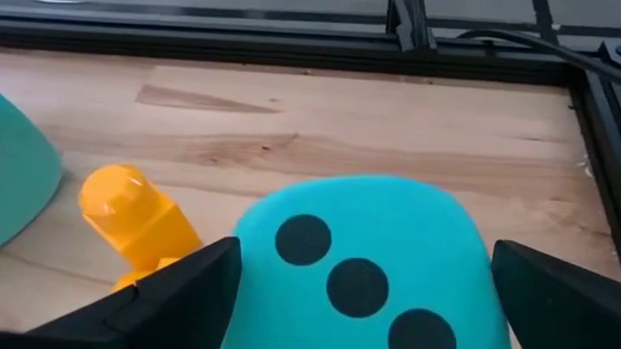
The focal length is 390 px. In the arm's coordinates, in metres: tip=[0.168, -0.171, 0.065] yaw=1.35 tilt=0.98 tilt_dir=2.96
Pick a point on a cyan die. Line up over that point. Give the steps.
Cyan die: at (361, 294)
Spot straight below the gripper: (369, 254)
Offset right in the image ≈ -0.002 m
Offset up in the image ≈ -0.012 m
Image right, in the arm's axes = (cos(yaw), sin(yaw)) = (cos(1.35), sin(1.35)) = (0.219, 0.976)
Image up, in the arm's axes = (-sin(yaw), cos(yaw)) = (-0.976, 0.219)
Move = offset right · image right + offset up · image up = -0.002 · (0.219, 0.976) + (-0.012) · (-0.976, 0.219) = (0.011, -0.005) m
Goal = tip + move = (0.168, -0.171) + (0.011, -0.005) = (0.179, -0.176) m
Distance to move = √(0.011² + (-0.005)²) = 0.012 m
Already lined up (within 0.02 m)? 0.012 < 0.02, so yes
